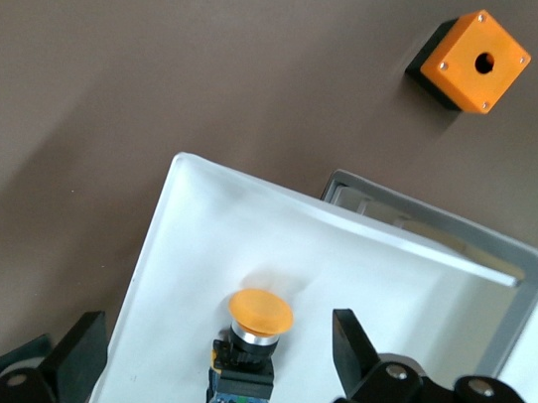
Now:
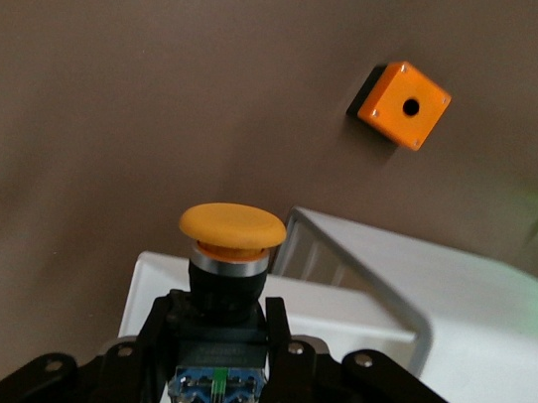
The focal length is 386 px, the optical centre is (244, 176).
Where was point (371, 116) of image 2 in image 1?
[438, 69]
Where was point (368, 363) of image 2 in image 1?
on the gripper
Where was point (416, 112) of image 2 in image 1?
[489, 70]
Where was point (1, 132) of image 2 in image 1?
[32, 50]
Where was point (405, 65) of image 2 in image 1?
[482, 14]
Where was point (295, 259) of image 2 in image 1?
hidden
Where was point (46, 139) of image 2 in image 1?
[78, 63]
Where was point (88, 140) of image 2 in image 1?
[123, 70]
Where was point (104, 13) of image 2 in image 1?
out of view
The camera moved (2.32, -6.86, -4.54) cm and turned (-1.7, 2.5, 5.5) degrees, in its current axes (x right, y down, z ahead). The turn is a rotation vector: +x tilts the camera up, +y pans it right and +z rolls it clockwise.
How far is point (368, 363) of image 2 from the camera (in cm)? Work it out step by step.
In image 1: it moves with the camera, so can't triangulate
Estimated depth ≈ 10.5 cm
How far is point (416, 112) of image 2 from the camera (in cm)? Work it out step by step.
In image 1: (489, 70)
Lens distortion: small
Without the rotation = (489, 70) rotated by (1.7, -2.5, -5.5) degrees = (457, 39)
Parallax in y = 39 - 112 = -73 px
Pixels from centre = 39 - 176 = -137 px
Depth = (focal length × move down - pixels from centre × move ahead) / parallax = (386 × (-6.86) - (-137) × (-4.54)) / (-73) = (-2647.96 - 621.98) / (-73) = -3269.94 / (-73) = 44.8 cm
